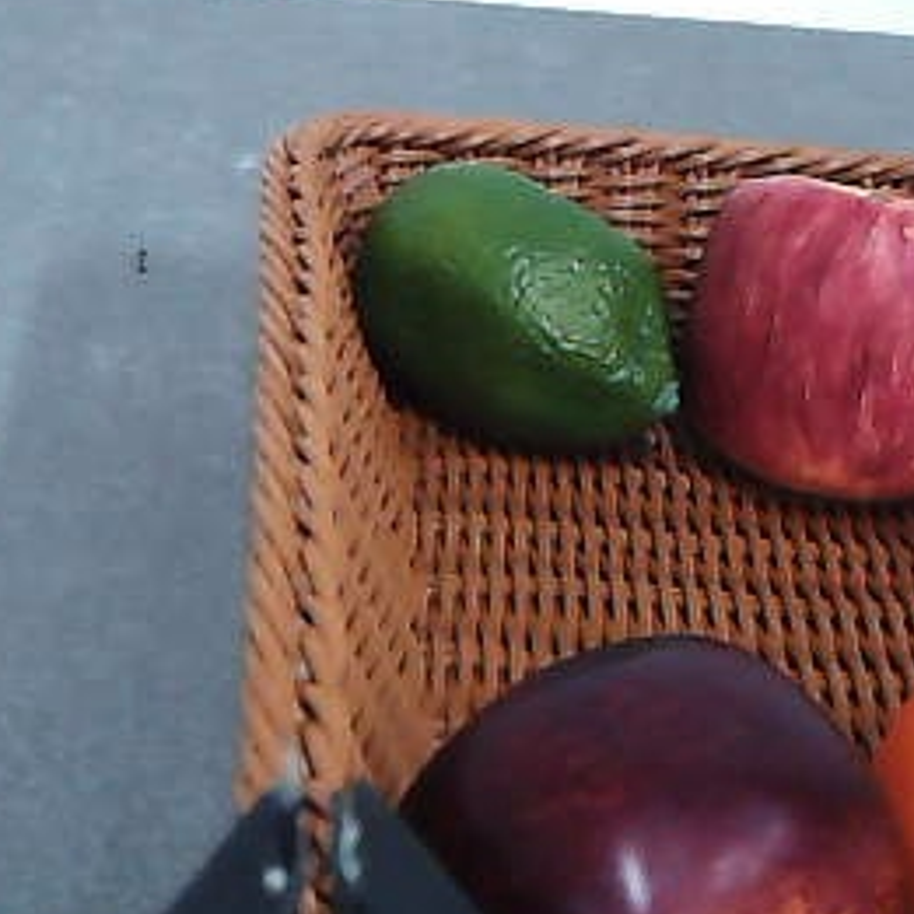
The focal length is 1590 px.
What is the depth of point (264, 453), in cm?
26.9
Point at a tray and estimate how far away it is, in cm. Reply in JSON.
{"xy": [432, 562], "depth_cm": 33.5}
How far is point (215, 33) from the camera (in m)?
0.65
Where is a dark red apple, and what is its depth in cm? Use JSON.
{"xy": [649, 814], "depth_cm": 19.9}
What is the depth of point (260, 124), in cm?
56.8
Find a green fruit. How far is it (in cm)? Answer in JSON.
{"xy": [509, 306], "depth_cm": 34.7}
